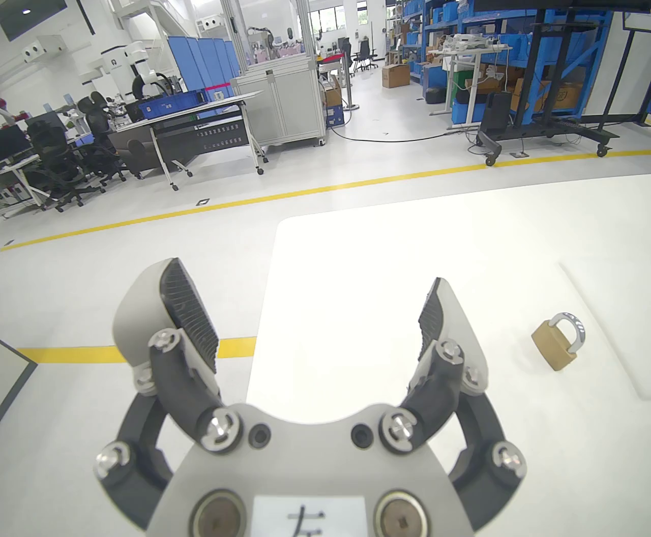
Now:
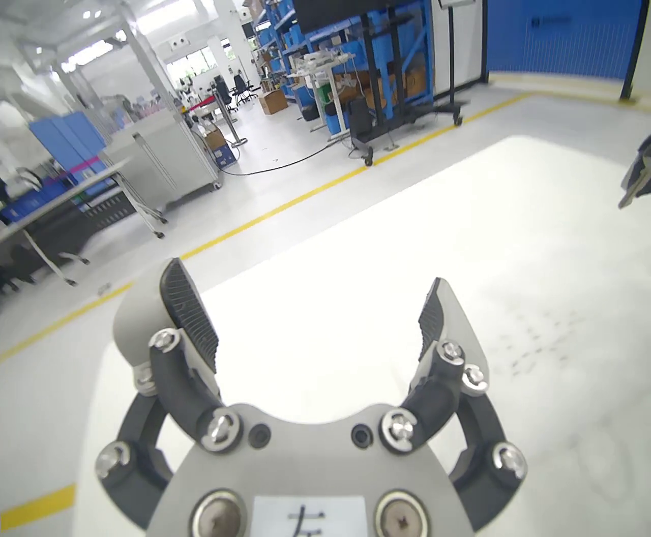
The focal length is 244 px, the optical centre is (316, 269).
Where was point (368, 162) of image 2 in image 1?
[489, 162]
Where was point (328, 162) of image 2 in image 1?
[442, 150]
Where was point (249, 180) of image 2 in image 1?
[355, 145]
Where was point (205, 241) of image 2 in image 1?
[300, 188]
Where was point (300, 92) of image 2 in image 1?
[431, 72]
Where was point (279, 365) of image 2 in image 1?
[467, 276]
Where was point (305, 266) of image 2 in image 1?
[485, 211]
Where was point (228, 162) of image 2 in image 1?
[336, 124]
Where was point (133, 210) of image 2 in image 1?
[244, 141]
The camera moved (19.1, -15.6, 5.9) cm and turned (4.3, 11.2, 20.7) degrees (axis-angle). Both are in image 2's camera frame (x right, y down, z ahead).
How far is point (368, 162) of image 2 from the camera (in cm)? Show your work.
In image 1: (489, 162)
Lens distortion: too large to triangulate
Depth by eye ≈ 219.0 cm
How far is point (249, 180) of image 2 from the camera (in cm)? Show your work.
In image 1: (355, 145)
Lens distortion: small
Without the rotation = (355, 145) rotated by (-4.3, -11.2, -20.7) degrees = (266, 169)
Shift in x = 266 - 249 = 17 px
Pixels from centre = 266 - 316 = -50 px
Depth = (focal length × move right - pixels from centre × move ahead) / shift = (244 × 19.1 - (-50) × 5.9) / 17 = (4660.4 - (-295)) / 17 = 4955.4 / 17 = 291.5 cm
